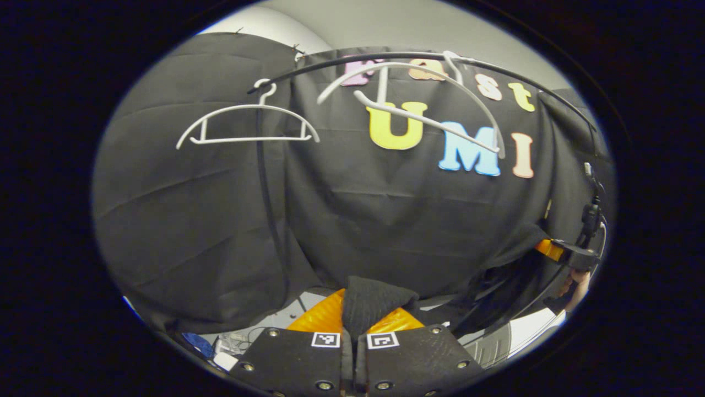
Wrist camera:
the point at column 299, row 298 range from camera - 1.16 m
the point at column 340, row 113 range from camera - 0.91 m
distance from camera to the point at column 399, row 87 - 0.79 m
